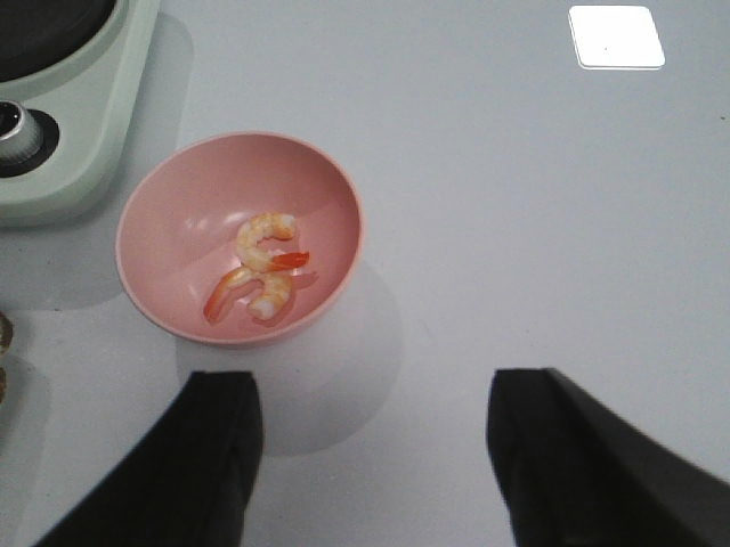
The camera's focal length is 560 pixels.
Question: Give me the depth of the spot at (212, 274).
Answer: 34.9cm.

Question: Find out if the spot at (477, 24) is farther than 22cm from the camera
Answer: Yes.

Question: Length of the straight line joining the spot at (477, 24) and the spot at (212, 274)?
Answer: 30.6cm.

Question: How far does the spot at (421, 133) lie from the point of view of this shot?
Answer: 41.7cm.

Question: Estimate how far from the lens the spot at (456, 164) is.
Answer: 40.4cm.

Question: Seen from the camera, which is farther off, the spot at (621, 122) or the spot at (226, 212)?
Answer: The spot at (621, 122).

